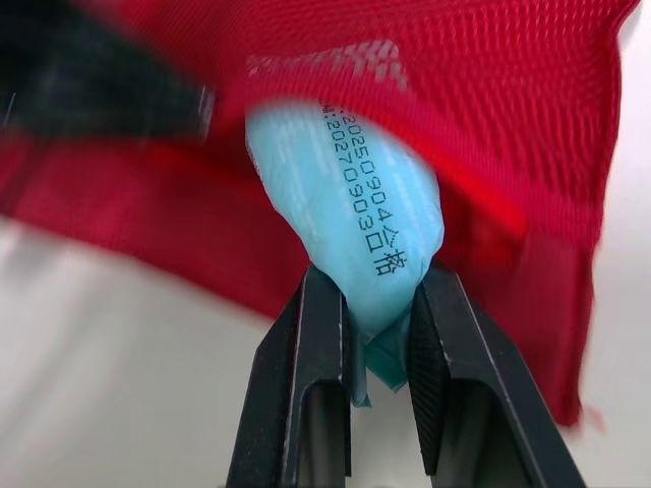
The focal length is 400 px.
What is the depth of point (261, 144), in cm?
8.7
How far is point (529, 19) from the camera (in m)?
0.11
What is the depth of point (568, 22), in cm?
11.2
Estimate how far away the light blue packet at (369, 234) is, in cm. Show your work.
True span ≈ 2.8 cm
Endpoints: (310, 259), (441, 205)
Span in pixels = √((441 − 310)² + (259 − 205)²) = 142 px
Distance from the camera = focal length × true span ÷ span in pixels = 400 × 2.8 ÷ 142 = 7.9 cm
